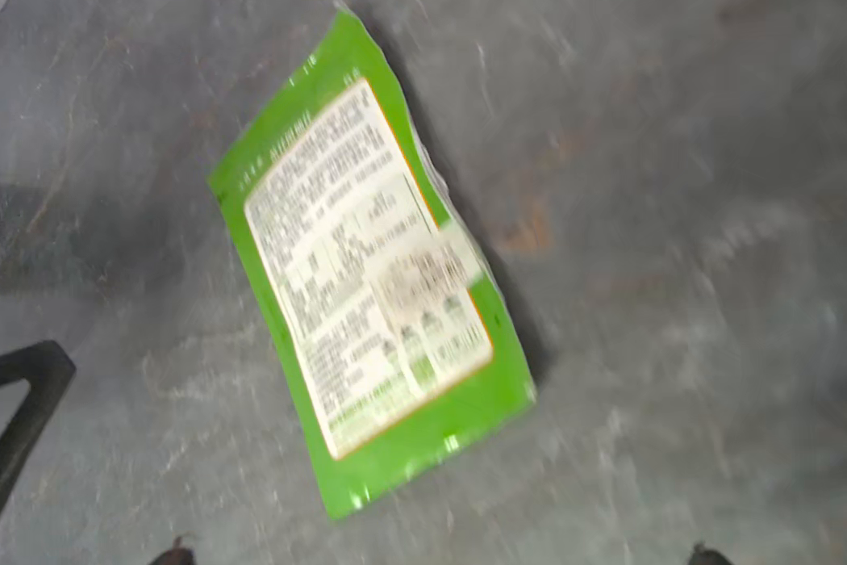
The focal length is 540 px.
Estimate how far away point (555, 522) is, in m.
0.149
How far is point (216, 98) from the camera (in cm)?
25.6
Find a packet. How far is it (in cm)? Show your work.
Pixel: (368, 273)
Edge pixels: (296, 71), (436, 463)
Size in pixels = sqrt((436 - 296)**2 + (463 - 71)**2) = 416 px
Actual size ~ 14.8 cm
Distance from the camera = focal length * actual size / size in pixels = 540 * 14.8 / 416 = 19.2 cm
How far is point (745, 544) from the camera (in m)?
0.122
